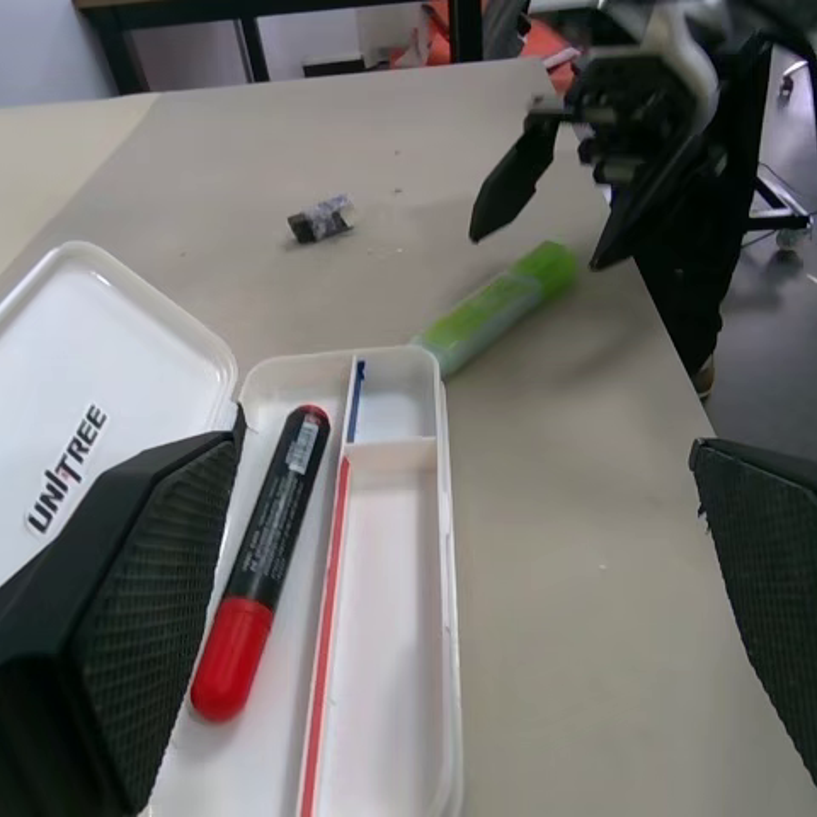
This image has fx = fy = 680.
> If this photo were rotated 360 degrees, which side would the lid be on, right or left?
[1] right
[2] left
2
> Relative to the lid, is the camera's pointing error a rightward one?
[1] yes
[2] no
1
